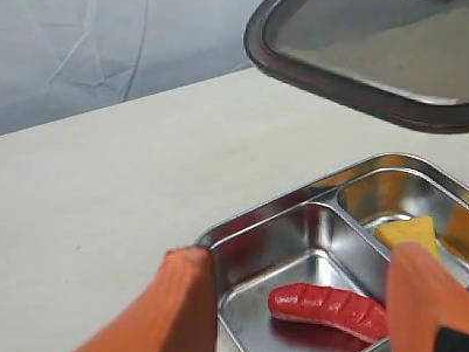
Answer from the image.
Question: If the image were flipped top-to-bottom, would the yellow cheese at 418,230 lie to the right or left of the red sausage at 303,302?
Answer: Right

Question: Compared with the spot now at the image centre, does the dark lid at 435,18 slip out of the picture later or earlier when the camera turns left?
Answer: Earlier

Question: To list the red sausage at 303,302 ahead of the dark lid at 435,18 when naming things across the image from one edge to the other, which edge, left or right, do you begin at?
Answer: Left

